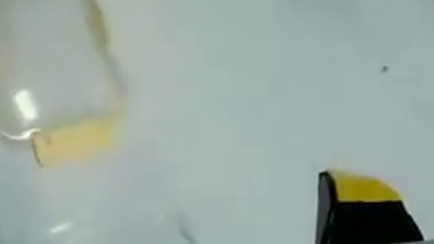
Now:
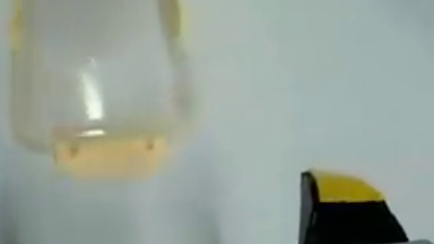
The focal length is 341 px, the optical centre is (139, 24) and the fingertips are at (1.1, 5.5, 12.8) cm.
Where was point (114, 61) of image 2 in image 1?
[62, 70]
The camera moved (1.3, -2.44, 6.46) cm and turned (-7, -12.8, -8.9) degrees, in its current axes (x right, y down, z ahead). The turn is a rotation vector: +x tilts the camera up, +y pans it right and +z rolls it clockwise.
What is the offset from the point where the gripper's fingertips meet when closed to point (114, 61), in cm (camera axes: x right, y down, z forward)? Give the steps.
In image 1: (62, 70)
Lens distortion: small
With the camera's turn undone = (62, 70) rotated by (7, 12.8, 8.9) degrees = (137, 21)
Parallax in y = 21 − 61 = -40 px
Pixels from centre = 21 − 24 = -3 px
Depth = (focal length × move down − pixels from centre × move ahead) ÷ parallax = (341 × (-2.44) − (-3) × 6.46) ÷ (-40) = (-832.04 − (-19.38)) ÷ (-40) = -812.66 ÷ (-40) = 20.3 cm
Right of the camera = (x − centre x) × depth ÷ focal length = (114 − 139) × 20.3 ÷ 341 = -1.5 cm
Down from the camera = (y − centre y) × depth ÷ focal length = (61 − 24) × 20.3 ÷ 341 = 2.2 cm
Offset = (right, down, depth) − fingertips = (-1.5, 2.2, 20.3) − (1.1, 5.5, 12.8) = (-2.6, -3.3, 7.5) cm
Is that point where the fingertips would close? no
